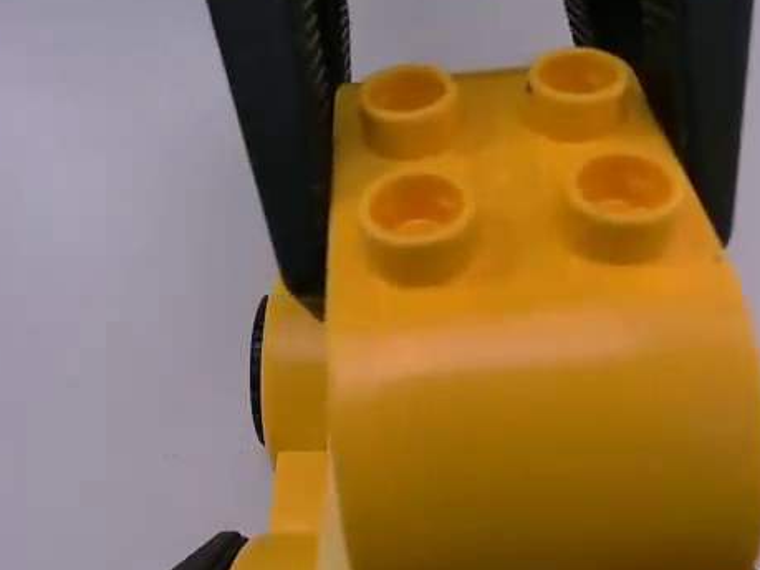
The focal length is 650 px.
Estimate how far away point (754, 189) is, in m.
0.169
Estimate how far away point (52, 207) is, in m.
0.154
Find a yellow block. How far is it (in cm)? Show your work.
Position in the image: (547, 403)
Opposite edges: (328, 352), (743, 305)
Apparent size = √((743 − 328)² + (352 − 305)²) = 418 px
True size ≈ 3.2 cm
Depth = focal length × true size / apparent size = 650 × 3.2 / 418 = 5.0 cm
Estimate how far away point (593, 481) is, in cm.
5.0
